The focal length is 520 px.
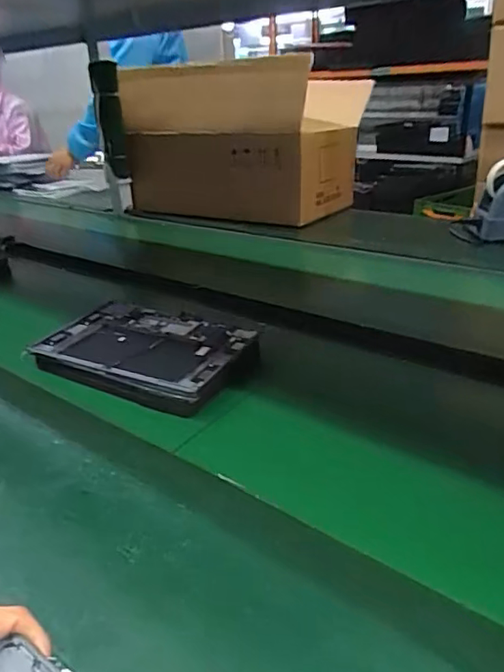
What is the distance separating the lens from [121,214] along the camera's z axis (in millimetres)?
1482

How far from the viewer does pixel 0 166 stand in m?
2.08

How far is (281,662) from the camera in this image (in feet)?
1.02

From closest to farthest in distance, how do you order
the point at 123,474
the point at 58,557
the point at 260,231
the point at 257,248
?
the point at 58,557, the point at 123,474, the point at 257,248, the point at 260,231

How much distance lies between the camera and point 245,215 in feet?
4.71

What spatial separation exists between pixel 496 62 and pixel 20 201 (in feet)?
5.07

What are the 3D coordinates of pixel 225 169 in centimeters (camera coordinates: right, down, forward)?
(-7.0, -43.6, 136.3)

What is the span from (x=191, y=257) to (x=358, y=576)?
890mm

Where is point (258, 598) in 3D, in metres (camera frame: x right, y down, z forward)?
(0.004, 0.176, 0.349)

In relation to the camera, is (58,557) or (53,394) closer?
(58,557)

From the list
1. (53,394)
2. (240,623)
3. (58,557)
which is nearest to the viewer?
(240,623)

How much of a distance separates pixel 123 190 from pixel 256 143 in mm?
466

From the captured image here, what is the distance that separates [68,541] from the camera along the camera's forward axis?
40.7 centimetres

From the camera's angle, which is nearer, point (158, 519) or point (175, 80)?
point (158, 519)

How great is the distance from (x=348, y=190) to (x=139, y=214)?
1.876ft

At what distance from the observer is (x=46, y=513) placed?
1.440 ft

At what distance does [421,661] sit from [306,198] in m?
1.11

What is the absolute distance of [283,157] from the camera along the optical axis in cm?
116.5

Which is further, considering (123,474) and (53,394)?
(53,394)

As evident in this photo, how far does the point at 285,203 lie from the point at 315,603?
1.07 m

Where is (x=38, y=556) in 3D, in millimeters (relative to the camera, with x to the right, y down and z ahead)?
(-162, 168, 397)

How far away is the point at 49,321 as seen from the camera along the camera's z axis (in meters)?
0.83

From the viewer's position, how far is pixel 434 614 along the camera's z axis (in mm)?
327
